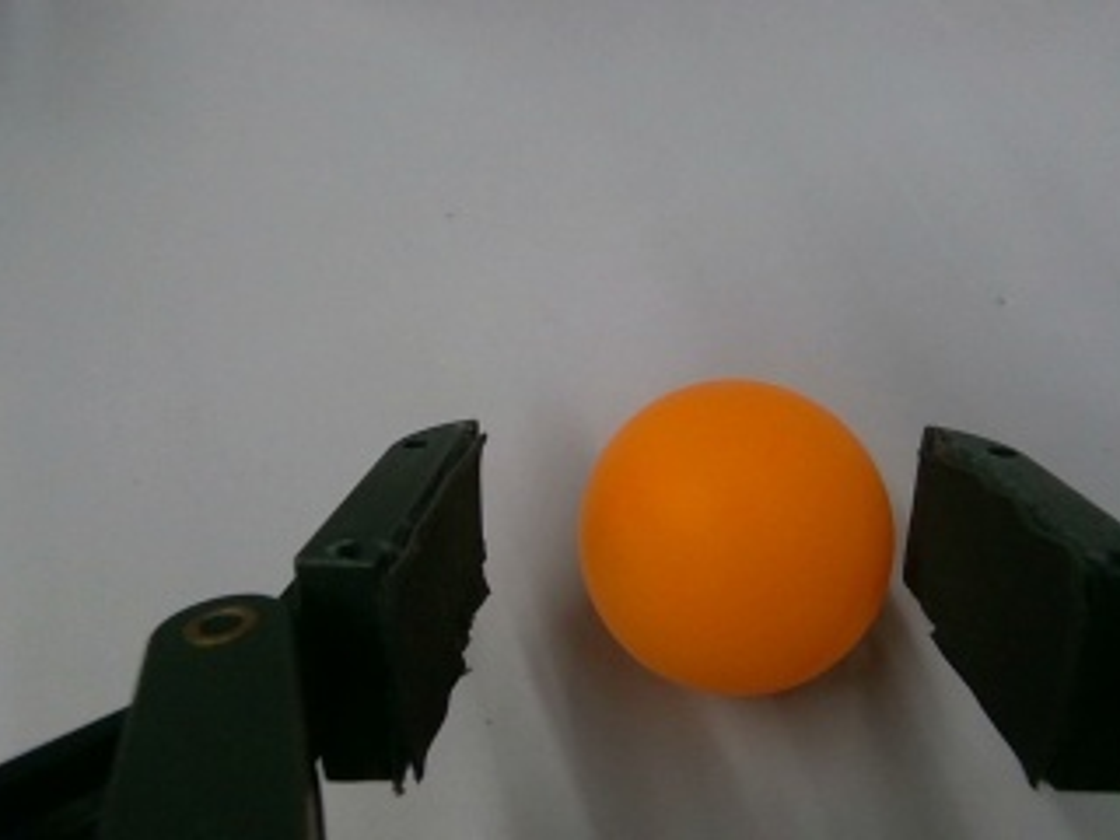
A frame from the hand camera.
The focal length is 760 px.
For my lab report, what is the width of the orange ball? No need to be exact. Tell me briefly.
Looks like 4cm.

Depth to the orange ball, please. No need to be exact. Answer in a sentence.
I'd say 8cm.

